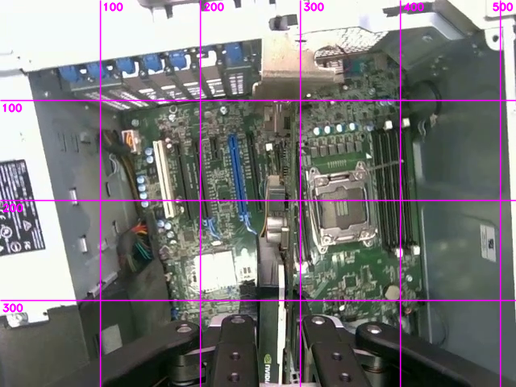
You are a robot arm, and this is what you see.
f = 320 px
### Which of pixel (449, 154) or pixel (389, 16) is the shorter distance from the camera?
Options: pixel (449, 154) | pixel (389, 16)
pixel (389, 16)

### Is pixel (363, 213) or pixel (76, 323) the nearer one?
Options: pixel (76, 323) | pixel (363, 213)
pixel (76, 323)

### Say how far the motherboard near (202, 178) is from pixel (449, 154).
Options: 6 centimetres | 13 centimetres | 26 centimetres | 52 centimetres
26 centimetres

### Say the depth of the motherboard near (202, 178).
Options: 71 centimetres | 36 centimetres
36 centimetres

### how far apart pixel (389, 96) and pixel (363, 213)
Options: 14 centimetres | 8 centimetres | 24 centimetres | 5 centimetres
14 centimetres

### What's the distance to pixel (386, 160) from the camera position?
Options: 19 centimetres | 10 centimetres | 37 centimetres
37 centimetres

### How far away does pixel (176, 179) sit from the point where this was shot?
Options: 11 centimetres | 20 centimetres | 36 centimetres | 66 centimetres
36 centimetres

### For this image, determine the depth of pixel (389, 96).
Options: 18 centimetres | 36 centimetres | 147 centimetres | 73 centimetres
36 centimetres

